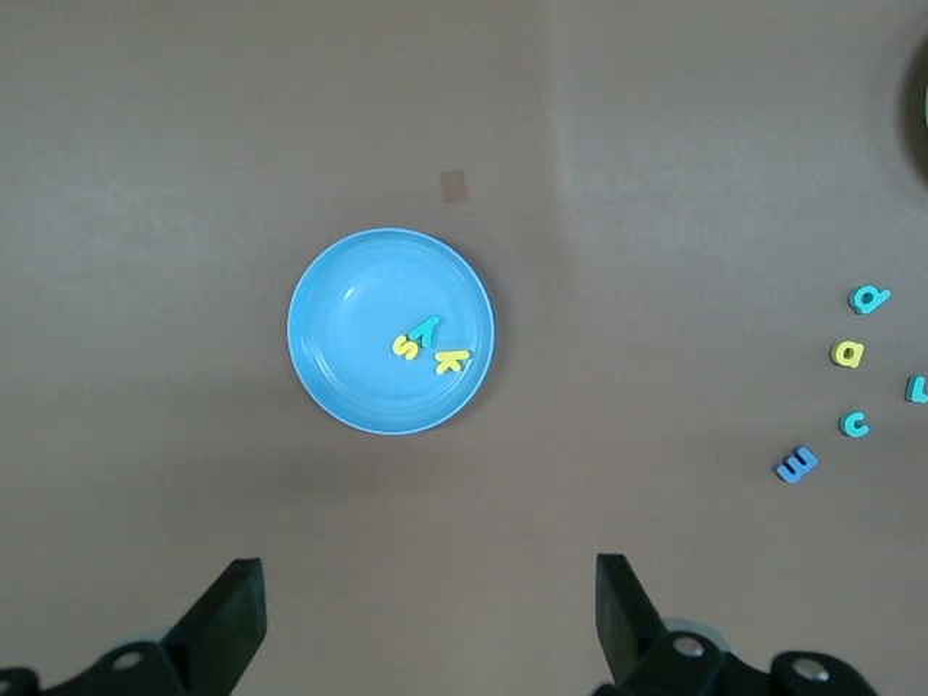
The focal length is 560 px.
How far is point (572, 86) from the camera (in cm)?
52.4
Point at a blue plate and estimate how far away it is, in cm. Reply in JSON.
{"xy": [379, 282], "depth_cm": 54.6}
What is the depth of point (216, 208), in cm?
54.6
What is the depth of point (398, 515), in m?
0.581
